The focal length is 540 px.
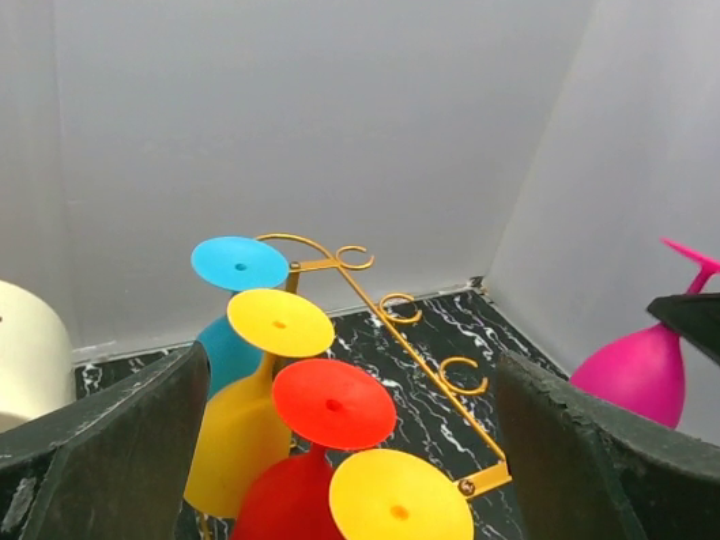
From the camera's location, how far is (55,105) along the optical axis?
0.59m

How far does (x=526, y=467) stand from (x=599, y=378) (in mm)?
295

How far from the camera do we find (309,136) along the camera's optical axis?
772 mm

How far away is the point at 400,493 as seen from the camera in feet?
0.88

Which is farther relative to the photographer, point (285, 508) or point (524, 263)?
point (524, 263)

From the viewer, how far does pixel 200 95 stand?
0.67 m

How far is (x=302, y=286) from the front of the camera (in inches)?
35.78

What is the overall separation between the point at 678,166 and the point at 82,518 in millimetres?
860

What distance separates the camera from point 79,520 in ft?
0.26

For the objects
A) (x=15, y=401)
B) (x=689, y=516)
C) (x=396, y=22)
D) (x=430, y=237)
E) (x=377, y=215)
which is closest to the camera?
(x=689, y=516)

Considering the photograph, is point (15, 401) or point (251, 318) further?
point (15, 401)

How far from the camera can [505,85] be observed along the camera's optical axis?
88.9cm

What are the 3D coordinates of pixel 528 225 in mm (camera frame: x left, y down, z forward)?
(-323, -85, 1028)

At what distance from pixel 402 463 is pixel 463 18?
699 mm

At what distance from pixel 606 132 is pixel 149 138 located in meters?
0.69

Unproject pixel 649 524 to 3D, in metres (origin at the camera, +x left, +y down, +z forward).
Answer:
(-0.038, 0.034, 0.068)

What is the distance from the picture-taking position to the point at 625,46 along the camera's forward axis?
816 mm

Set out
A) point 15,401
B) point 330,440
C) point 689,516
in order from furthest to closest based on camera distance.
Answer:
point 15,401 → point 330,440 → point 689,516

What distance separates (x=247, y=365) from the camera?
430 millimetres

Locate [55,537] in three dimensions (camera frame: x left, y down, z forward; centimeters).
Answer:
(4.4, 3.8, 7.3)

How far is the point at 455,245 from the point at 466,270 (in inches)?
3.29

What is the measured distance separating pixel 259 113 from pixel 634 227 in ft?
1.93

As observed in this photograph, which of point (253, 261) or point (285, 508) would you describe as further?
point (253, 261)
